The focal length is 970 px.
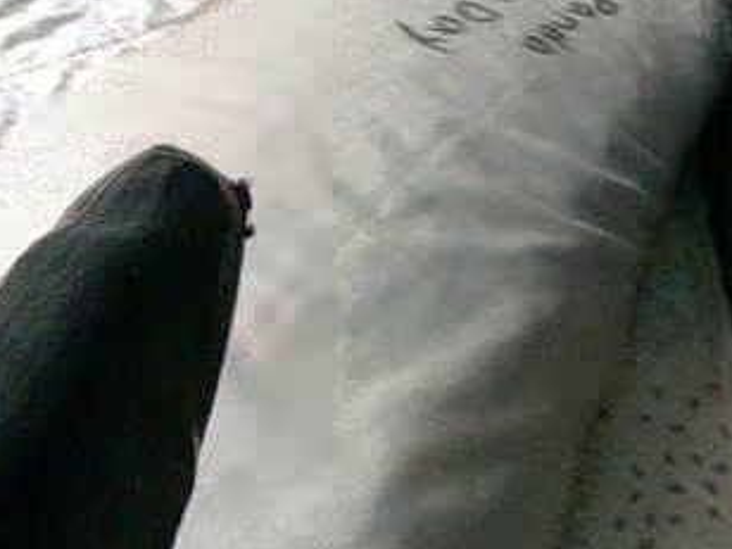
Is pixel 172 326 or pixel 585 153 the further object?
pixel 585 153

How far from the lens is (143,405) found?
0.079 m

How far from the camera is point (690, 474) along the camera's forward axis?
0.475 m

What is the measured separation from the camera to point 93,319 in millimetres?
73

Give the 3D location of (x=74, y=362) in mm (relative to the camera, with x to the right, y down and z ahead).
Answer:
(-19, 6, 70)

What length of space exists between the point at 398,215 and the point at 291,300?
0.059 metres

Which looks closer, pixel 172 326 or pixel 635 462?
pixel 172 326

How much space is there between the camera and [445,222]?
1.295 ft

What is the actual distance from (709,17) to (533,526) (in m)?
0.325

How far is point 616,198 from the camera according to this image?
1.484ft

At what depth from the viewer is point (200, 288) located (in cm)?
8.8

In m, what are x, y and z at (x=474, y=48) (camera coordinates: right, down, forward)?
(0.053, -0.111, 0.465)

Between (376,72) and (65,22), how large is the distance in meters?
0.446

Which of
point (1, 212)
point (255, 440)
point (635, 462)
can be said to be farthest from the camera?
point (635, 462)

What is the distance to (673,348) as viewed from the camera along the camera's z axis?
53.1cm

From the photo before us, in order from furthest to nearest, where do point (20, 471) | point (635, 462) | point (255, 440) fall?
point (635, 462), point (255, 440), point (20, 471)

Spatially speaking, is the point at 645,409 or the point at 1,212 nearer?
the point at 1,212

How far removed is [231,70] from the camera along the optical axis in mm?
457

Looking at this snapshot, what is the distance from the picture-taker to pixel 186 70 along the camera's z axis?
466mm

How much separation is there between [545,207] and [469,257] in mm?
52

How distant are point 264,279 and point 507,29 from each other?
20.1cm

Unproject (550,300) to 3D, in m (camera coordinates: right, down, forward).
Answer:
(0.077, 0.011, 0.399)

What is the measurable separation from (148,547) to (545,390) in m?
0.318
